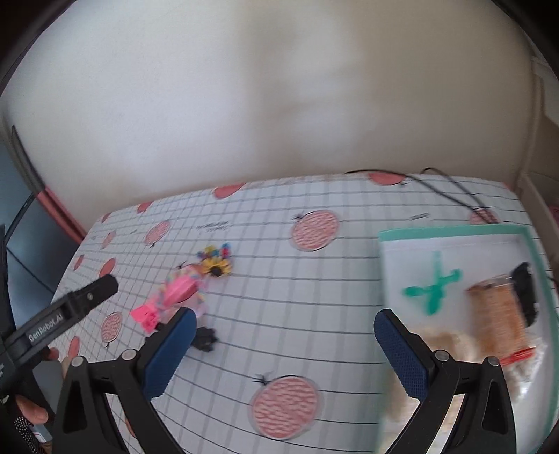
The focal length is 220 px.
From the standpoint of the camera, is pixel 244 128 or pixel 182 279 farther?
pixel 244 128

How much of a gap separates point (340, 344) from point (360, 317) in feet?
0.111

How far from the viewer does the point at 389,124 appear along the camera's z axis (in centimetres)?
30.5

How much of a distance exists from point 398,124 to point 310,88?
0.166 meters

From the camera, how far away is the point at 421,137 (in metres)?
0.298

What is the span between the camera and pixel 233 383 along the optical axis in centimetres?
18.0

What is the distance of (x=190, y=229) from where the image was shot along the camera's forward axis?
0.358 meters

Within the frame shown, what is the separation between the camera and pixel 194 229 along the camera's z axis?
35.6 centimetres

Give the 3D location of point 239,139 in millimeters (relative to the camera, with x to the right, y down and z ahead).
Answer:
(-91, -215, 400)

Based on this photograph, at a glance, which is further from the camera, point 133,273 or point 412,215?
point 133,273

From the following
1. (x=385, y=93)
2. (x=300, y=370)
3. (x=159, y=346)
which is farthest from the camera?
(x=385, y=93)

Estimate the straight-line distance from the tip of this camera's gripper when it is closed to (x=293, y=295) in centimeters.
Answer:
10.4

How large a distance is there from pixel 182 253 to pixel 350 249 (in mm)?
258

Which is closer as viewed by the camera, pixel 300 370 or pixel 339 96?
pixel 300 370

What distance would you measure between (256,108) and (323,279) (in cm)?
32.4

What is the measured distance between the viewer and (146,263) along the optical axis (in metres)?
0.339

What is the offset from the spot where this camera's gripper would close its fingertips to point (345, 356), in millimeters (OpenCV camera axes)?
(56, 68, 45)

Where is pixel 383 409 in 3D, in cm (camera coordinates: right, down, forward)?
(8.6, 14.4, 12.9)

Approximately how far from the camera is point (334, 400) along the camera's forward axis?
0.490 ft

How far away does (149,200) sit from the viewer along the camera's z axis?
0.616 metres

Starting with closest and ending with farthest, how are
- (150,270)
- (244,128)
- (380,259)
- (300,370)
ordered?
(300,370), (380,259), (150,270), (244,128)

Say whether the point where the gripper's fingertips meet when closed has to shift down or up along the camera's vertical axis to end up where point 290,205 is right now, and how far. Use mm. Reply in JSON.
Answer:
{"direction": "up", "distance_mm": 94}

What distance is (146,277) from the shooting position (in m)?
0.314

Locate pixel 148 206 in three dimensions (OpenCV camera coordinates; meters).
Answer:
(-0.358, -0.098, 0.481)

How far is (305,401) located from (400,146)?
1.375ft

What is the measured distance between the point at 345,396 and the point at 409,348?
0.125 m

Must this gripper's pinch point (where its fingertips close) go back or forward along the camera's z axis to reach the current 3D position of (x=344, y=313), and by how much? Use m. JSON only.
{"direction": "forward", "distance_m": 0.072}
